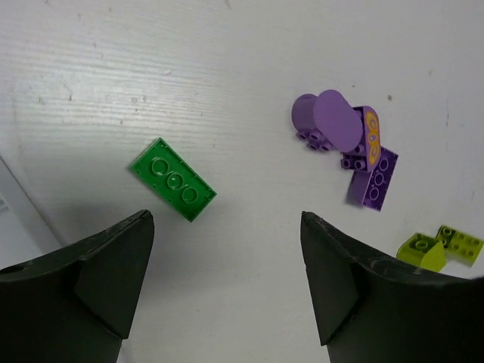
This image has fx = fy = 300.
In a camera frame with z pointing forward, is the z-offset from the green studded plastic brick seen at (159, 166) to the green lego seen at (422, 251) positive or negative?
positive
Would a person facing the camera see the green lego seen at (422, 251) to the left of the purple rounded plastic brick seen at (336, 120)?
yes
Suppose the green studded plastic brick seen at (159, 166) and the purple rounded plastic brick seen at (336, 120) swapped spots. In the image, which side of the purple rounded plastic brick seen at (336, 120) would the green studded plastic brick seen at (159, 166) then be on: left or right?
right
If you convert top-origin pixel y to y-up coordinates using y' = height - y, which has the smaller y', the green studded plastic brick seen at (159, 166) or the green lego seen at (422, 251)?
the green lego
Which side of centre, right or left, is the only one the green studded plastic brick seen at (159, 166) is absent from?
right
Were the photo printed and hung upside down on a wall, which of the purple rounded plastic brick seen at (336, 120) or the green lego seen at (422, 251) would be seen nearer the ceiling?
the green lego
